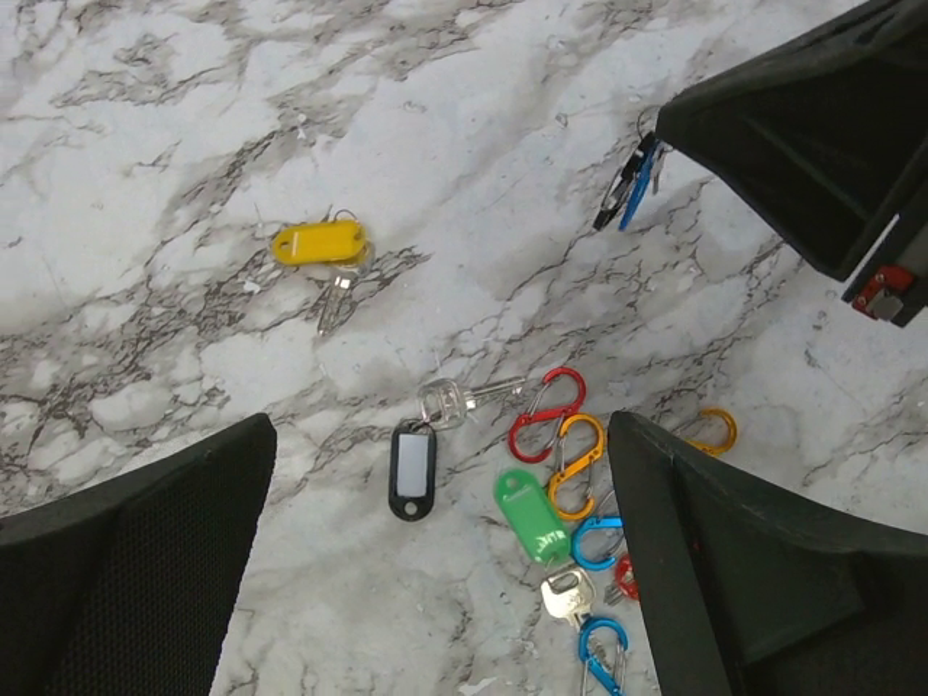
In the photo, the yellow-tagged key at (337, 239) appears, relative to the bare silver key at (569, 593), more to the left.
The way the bare silver key at (569, 593) must go, vertically in the frame, to land at the yellow-tagged key at (337, 239) is up.
